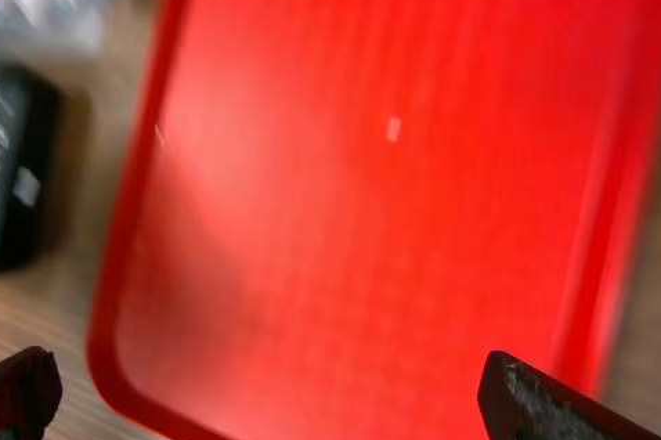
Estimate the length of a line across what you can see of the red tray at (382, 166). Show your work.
Real size ≈ 31.2 cm
Opposite edges: (115, 207), (638, 207)
Size in the image = 638 - 115 = 523 px
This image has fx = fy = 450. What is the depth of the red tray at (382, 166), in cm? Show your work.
Distance from the camera = focal length × real size / size in the image = 450 × 31.2 / 523 = 26.8 cm
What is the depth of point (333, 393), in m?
0.266
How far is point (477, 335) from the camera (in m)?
0.238
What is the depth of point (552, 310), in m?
0.226
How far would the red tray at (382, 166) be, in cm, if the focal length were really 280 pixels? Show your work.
Distance from the camera = focal length × real size / size in the image = 280 × 31.2 / 523 = 16.7 cm
